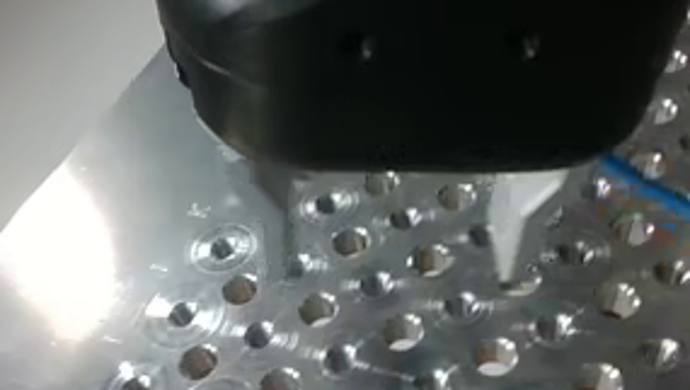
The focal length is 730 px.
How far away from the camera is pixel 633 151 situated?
0.594ft

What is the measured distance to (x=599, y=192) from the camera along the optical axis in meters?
0.174

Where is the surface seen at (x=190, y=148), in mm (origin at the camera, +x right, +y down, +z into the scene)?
(-44, -13, 208)

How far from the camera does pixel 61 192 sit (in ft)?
0.670

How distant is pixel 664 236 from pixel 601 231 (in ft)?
0.043

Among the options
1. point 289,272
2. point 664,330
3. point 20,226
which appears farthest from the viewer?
point 20,226

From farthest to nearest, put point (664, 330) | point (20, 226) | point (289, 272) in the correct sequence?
point (20, 226) > point (289, 272) > point (664, 330)

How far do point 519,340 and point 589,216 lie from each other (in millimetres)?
37

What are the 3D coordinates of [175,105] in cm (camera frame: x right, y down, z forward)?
(-5.1, -2.7, 22.3)

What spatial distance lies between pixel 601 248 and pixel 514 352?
0.033 m

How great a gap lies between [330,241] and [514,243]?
1.71 inches

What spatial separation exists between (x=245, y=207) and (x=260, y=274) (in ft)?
0.075

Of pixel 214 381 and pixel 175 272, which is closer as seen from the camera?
pixel 214 381

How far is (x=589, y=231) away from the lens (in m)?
0.167

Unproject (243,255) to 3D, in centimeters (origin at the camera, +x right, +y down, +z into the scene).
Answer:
(-2.5, 1.5, 17.9)

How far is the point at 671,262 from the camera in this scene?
0.519ft

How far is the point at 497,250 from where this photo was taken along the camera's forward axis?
6.60 inches

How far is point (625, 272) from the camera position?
0.158m

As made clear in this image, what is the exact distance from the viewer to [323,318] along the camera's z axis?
163 millimetres

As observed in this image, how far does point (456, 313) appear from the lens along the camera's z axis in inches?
6.21

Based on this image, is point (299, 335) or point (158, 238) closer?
point (299, 335)

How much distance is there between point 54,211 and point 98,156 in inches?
0.85

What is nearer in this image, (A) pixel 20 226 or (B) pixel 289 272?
(B) pixel 289 272
